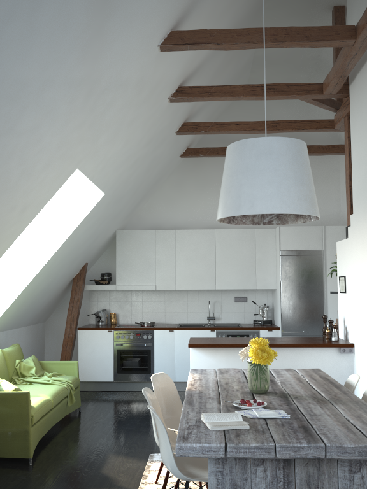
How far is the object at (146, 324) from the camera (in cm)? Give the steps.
Endpoints: (135, 323), (155, 323)
Real size ~ 30.4 cm
Size in pixels = 155 - 135 = 20 px
Focal length ~ 570 px
Distance from the camera = focal length * real size / size in pixels = 570 * 30.4 / 20 = 866.4 cm
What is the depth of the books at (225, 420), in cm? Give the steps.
Endpoints: (205, 424), (247, 422)
Real size ~ 22.1 cm
Size in pixels = sqrt((247 - 205)**2 + (424 - 422)**2) = 42 px
Distance from the camera = focal length * real size / size in pixels = 570 * 22.1 / 42 = 299.9 cm
